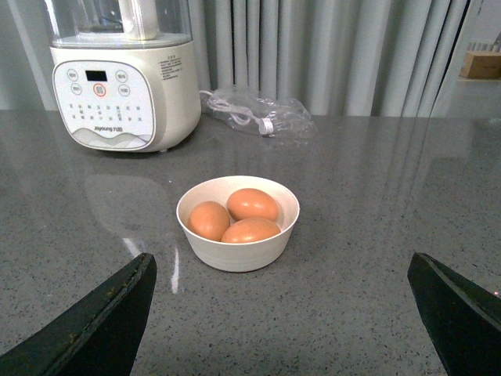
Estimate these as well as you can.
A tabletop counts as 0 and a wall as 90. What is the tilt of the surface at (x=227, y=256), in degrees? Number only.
75
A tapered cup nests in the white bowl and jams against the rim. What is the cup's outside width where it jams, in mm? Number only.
111
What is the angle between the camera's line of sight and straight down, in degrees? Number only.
60
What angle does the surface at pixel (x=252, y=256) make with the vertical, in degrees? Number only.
15
